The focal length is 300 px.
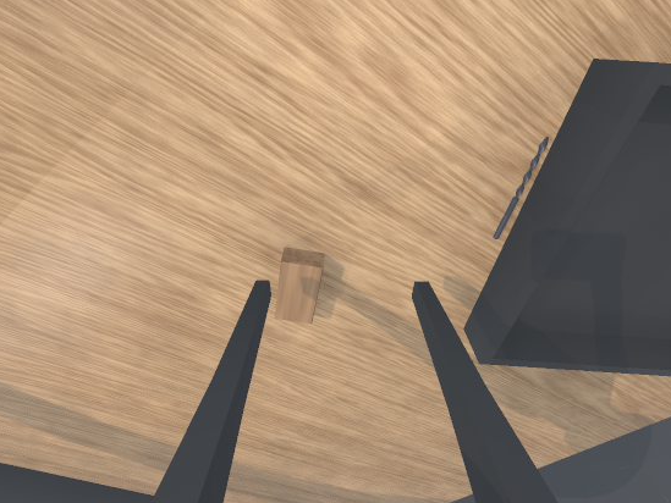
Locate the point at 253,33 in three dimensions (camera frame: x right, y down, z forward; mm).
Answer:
(-35, -94, 128)

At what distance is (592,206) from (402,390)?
0.205 meters

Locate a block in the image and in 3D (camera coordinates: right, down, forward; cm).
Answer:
[298,285], at (-2.3, 2.1, 18.7)

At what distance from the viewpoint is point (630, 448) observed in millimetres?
528

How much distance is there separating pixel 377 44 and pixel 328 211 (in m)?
0.084

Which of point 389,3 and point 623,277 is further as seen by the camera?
point 623,277

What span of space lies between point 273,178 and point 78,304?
186mm

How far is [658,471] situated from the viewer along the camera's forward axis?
491 mm

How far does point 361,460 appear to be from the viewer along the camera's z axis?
37.1cm

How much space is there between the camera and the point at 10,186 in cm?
16.8

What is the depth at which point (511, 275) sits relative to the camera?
18.1 cm

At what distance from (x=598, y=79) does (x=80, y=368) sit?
1.346ft

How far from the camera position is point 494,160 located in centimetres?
16.0

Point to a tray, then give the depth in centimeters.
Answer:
(623,239), 18.5 centimeters

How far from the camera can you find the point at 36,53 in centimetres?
13.1

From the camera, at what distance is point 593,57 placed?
0.442 ft

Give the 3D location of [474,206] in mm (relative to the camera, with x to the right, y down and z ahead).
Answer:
(80, -26, 176)
